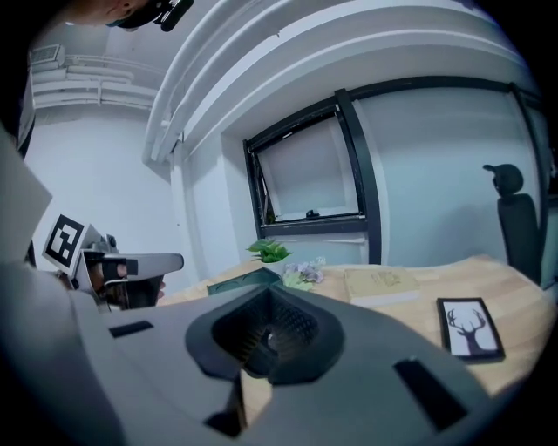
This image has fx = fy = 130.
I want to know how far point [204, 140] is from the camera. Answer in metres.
1.107 m.
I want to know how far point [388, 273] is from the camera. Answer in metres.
0.336 m.
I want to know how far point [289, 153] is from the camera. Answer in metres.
1.063 m.
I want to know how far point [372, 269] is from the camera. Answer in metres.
0.411 m.
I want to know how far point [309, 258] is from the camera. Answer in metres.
1.030 m.
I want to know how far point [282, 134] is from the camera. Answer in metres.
0.939 m.
